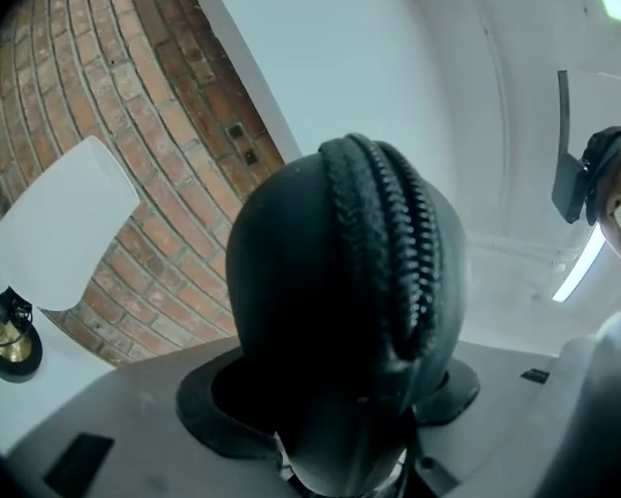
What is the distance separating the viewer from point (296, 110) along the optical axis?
12.13 inches

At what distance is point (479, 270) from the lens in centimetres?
166.5

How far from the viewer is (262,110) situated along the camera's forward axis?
1.102 ft

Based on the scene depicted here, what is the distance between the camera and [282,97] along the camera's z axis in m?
0.284

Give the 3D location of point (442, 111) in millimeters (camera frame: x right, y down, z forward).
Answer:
(829, -888, 753)

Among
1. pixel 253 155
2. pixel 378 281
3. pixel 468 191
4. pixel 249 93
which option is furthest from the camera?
pixel 468 191

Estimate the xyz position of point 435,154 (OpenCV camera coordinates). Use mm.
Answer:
(706, -544, 775)

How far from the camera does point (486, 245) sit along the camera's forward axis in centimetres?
130.0

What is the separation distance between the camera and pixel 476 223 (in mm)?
1380

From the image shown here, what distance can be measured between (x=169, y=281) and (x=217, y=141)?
0.354 m

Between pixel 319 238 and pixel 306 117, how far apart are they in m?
0.383

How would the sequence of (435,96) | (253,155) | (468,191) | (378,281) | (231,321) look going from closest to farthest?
(378,281) < (253,155) < (231,321) < (435,96) < (468,191)

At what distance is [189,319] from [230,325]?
11.8 cm

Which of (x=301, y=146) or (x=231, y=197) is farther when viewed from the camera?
(x=231, y=197)

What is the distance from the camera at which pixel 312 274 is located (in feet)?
0.215

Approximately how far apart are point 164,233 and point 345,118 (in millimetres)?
519

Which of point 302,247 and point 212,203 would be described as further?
point 212,203

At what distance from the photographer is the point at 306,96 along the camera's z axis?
30.9cm

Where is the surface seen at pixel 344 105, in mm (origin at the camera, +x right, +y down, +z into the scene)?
(81, -369, 366)

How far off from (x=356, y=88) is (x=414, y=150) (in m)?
0.416

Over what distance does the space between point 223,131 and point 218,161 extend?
0.252 feet

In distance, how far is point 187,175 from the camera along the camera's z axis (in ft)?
1.122

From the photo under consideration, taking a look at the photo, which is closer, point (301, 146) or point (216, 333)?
point (301, 146)
